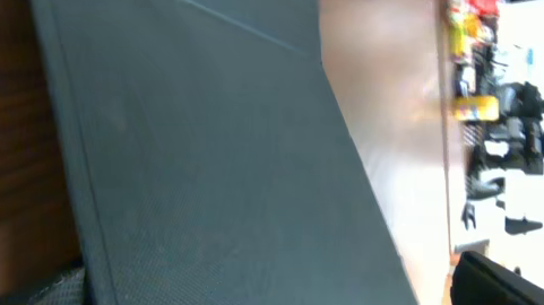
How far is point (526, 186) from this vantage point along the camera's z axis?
1271mm

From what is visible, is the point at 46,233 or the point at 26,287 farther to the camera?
the point at 46,233

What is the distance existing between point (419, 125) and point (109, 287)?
55.8cm

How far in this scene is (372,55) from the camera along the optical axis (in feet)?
1.266

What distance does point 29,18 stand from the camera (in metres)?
0.116

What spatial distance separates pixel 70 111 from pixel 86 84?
12mm

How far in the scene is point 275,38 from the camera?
22.7 centimetres

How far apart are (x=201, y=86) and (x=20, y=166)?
0.075m

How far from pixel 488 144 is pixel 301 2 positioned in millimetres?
1340

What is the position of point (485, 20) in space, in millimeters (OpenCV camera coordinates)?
(535, -330, 889)

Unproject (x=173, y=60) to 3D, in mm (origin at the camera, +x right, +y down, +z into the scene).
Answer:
(-41, -39, 153)

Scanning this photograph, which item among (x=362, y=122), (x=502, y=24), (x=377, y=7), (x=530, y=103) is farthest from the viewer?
(x=530, y=103)

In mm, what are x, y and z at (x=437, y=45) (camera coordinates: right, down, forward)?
(319, -206, 692)

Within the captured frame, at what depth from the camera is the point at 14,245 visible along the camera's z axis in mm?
116

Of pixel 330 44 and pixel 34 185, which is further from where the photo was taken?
pixel 330 44

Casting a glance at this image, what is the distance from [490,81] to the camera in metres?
1.307

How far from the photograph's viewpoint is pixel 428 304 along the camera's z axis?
26.62 inches

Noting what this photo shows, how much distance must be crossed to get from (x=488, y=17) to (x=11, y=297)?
106.9 centimetres

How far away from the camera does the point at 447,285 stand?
856 mm

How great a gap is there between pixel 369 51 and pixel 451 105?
1.909ft

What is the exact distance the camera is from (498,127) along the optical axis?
1.336m

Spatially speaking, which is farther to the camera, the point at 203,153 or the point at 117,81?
the point at 203,153

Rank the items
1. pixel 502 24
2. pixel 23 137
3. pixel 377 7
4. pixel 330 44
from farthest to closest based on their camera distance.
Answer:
pixel 502 24 > pixel 377 7 > pixel 330 44 > pixel 23 137
